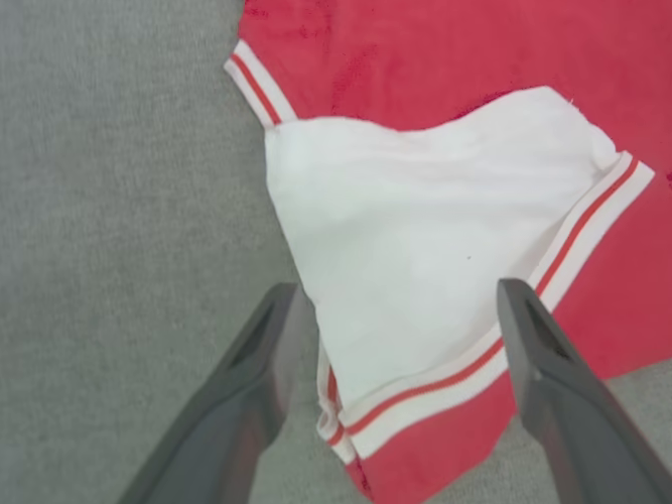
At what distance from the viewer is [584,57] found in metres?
0.216

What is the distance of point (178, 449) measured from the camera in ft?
0.235

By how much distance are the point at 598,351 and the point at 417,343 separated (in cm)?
7.6

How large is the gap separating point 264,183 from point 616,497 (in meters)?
0.170

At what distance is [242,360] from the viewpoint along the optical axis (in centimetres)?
8.6

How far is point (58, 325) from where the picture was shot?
0.201 metres

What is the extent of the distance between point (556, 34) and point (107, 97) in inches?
8.03

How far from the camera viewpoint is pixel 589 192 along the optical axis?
194 millimetres

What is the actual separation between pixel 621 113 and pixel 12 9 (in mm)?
278

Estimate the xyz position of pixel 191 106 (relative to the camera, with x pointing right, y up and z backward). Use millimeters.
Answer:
(-60, 61, -212)

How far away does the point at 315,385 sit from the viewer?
197 millimetres

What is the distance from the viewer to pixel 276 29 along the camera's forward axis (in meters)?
0.217

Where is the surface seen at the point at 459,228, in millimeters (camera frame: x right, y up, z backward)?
(49, 9, -193)

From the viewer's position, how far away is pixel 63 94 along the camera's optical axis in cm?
21.5

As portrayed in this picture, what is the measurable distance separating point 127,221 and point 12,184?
4.9 cm

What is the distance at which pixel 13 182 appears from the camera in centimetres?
20.9

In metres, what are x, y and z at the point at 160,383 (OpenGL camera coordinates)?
(-0.064, -0.048, -0.197)

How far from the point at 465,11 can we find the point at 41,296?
216 mm
